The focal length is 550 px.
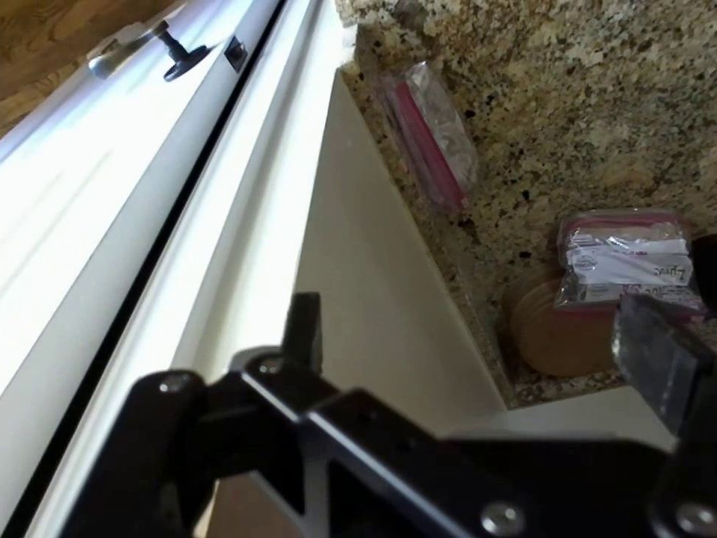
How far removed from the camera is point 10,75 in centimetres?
184.7

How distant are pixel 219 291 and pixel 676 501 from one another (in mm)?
289

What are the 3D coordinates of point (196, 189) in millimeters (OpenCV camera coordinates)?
(-133, -65, 454)

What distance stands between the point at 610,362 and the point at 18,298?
0.763m

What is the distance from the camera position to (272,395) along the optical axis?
0.106 metres

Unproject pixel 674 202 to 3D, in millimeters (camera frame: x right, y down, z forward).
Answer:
(416, -88, 714)

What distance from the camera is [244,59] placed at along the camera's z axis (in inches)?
25.99

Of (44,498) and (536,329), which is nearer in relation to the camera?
(44,498)

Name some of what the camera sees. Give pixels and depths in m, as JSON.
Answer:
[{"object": "white door", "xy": [75, 172], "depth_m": 0.559}]

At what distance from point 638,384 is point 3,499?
10.83 inches

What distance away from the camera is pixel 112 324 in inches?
14.25

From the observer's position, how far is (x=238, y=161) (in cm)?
44.5

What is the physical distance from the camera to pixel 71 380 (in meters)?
0.311

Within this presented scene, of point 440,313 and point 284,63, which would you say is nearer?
point 284,63

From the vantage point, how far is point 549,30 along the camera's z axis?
23.01 inches

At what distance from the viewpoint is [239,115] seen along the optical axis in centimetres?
54.4

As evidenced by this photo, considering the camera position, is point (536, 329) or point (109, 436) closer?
point (109, 436)

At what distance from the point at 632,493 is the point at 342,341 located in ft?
0.890
